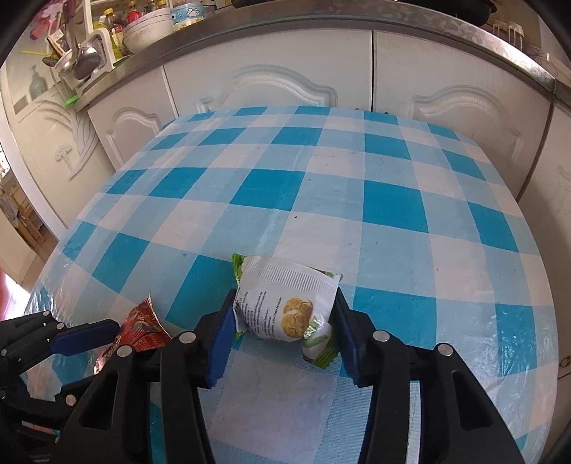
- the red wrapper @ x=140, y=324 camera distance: 0.104 m
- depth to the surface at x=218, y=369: 0.071 m
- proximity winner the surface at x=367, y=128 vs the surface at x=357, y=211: The surface at x=357, y=211
